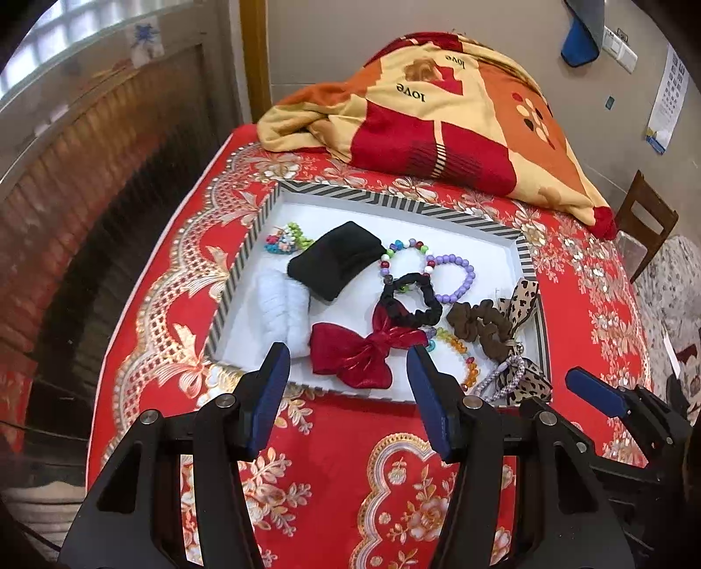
camera depth of point column 334, row 431 - 0.21 metres.
closer to viewer point column 192, row 261 vs point column 480, row 75 - Point column 192, row 261.
viewer distance to point column 397, row 358 - 0.24 metres.
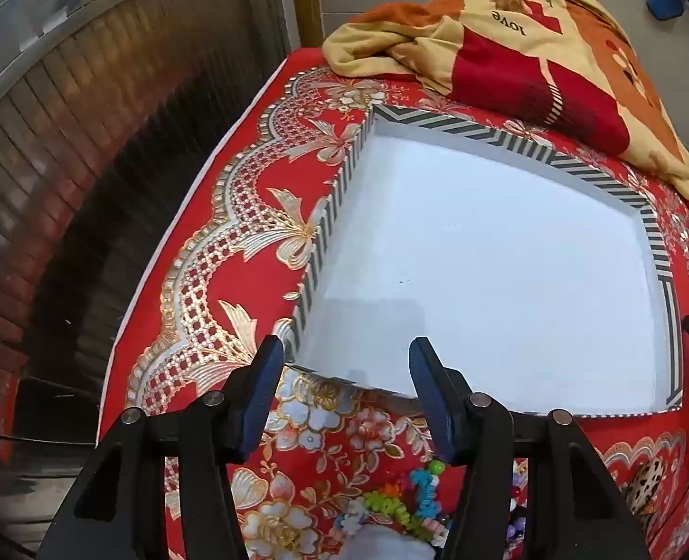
camera depth of point column 418, row 62 - 0.27 metres.
closer to viewer point column 540, row 232 vs point column 397, row 348 - Point column 397, row 348.
viewer distance to point column 374, row 345 - 0.18 metres.
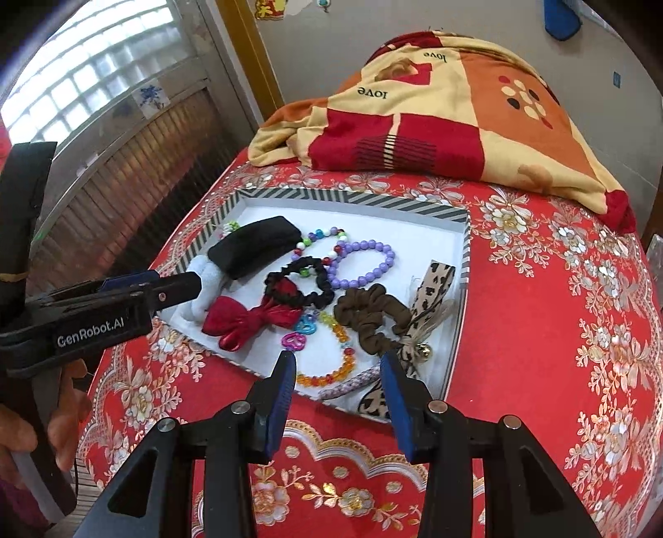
camera depth of point column 256, row 486 - 0.17 metres.
closer to viewer point column 293, row 149 vs point column 460, row 143 - Point column 460, row 143.
viewer distance to point column 486, row 257 - 0.25 metres.
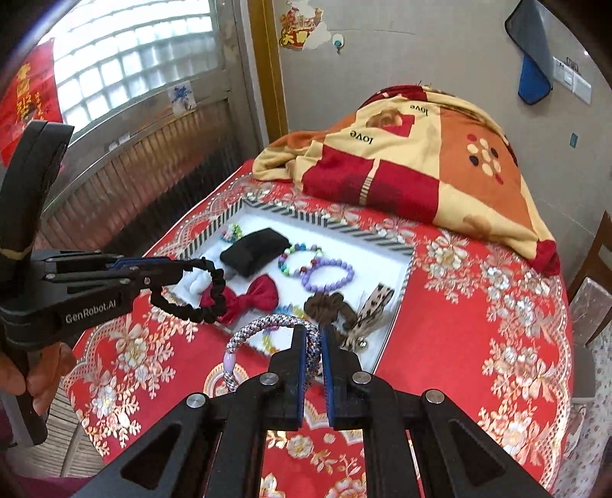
camera depth of point column 139, row 303 - 0.33 metres.
closer to viewer point column 452, row 340 vs point column 244, row 156 - Point column 452, row 340.
viewer distance to point column 216, row 423 - 0.06 metres.
